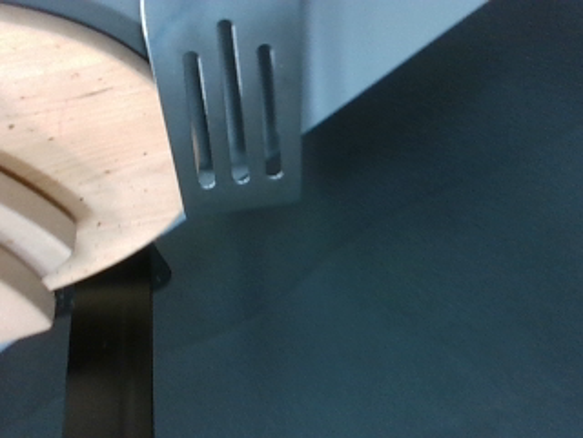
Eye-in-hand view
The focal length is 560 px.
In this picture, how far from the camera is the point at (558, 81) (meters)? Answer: 0.328
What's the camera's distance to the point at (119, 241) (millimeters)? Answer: 206
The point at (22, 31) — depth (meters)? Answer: 0.139
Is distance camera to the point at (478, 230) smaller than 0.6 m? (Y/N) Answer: Y.
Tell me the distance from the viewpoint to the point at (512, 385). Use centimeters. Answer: 26.3
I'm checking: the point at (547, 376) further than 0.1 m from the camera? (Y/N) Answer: Y.
